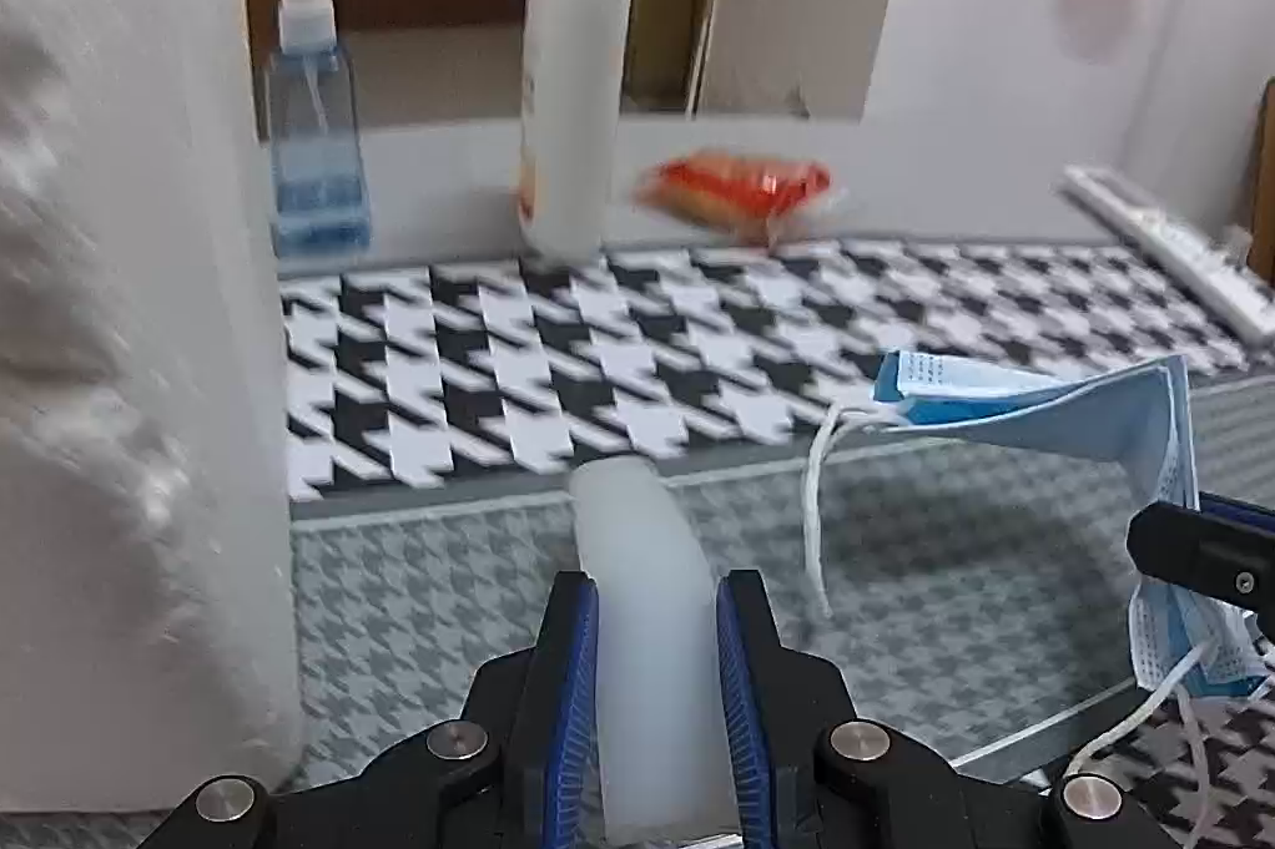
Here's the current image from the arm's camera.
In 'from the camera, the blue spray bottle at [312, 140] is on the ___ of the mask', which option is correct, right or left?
left
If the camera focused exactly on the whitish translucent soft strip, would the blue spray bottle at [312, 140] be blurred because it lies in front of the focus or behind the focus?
behind the focus
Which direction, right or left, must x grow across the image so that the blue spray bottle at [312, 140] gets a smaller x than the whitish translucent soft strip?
right
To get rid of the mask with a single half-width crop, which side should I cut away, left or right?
right
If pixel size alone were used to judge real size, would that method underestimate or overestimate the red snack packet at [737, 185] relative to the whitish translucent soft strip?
underestimate
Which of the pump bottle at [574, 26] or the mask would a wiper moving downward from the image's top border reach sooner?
the pump bottle
